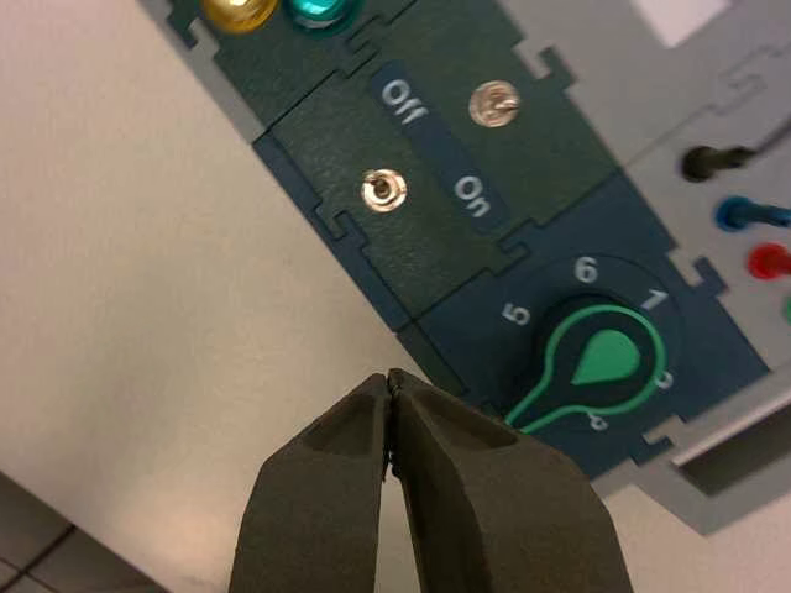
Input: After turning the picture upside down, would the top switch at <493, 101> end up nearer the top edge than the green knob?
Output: No.
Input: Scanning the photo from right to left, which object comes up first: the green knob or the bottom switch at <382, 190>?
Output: The green knob.
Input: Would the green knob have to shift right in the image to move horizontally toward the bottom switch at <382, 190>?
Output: No.
